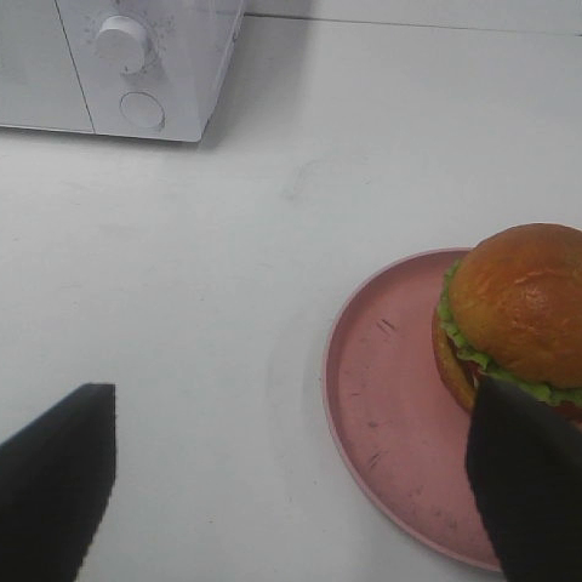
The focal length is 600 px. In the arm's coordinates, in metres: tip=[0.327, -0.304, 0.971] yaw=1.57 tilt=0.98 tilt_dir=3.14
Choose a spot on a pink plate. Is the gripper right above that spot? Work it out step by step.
Pink plate: pixel (391, 400)
Going straight down, the gripper lands: below the picture
Gap right in the picture ≈ 0.069 m
Gap up in the picture ≈ 0.106 m
Picture right, in the arm's axes = (cos(yaw), sin(yaw)) = (cos(1.57), sin(1.57)) = (0.001, 1.000)
Picture up, in the arm's axes = (-sin(yaw), cos(yaw)) = (-1.000, 0.001)
Move = gap right × picture right + gap up × picture up = 0.069 × (0.001, 1.000) + 0.106 × (-1.000, 0.001) = (-0.106, 0.069) m
New position = tip + move = (0.327, -0.304) + (-0.106, 0.069) = (0.221, -0.235) m
Length of the move = √((-0.106)² + 0.069²) = 0.126 m
Lined up (within 0.02 m)? 0.126 ≥ 0.02, so no
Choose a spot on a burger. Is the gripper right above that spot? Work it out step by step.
Burger: pixel (542, 315)
Going straight down, the gripper lands: below the picture
Gap right in the picture ≈ 0.128 m
Gap up in the picture ≈ 0.109 m
Picture right, in the arm's axes = (cos(yaw), sin(yaw)) = (cos(1.57), sin(1.57)) = (0.001, 1.000)
Picture up, in the arm's axes = (-sin(yaw), cos(yaw)) = (-1.000, 0.001)
Move = gap right × picture right + gap up × picture up = 0.128 × (0.001, 1.000) + 0.109 × (-1.000, 0.001) = (-0.109, 0.128) m
New position = tip + move = (0.327, -0.304) + (-0.109, 0.128) = (0.218, -0.176) m
Length of the move = √((-0.109)² + 0.128²) = 0.168 m
Lined up (within 0.02 m)? 0.168 ≥ 0.02, so no
